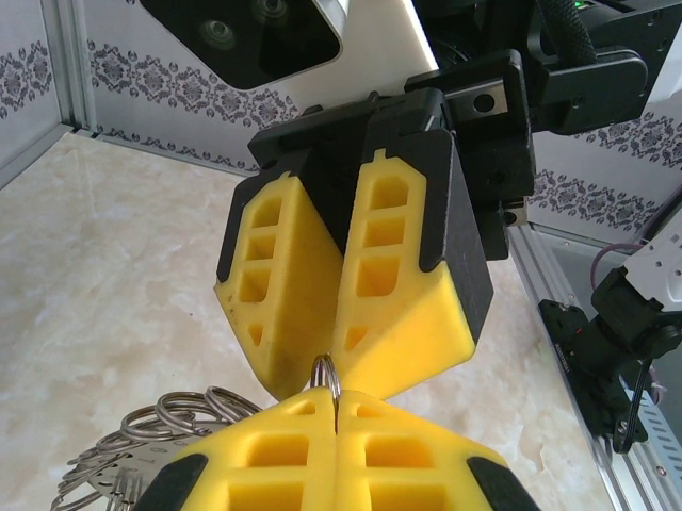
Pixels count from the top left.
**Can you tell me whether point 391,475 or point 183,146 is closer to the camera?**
point 391,475

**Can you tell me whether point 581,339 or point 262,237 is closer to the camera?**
point 262,237

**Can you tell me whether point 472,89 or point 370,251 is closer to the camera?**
point 370,251

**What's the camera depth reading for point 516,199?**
14.5 cm

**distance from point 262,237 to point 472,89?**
7.6 cm

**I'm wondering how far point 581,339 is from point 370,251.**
52.0 cm

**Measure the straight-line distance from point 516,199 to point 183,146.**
67.2 cm

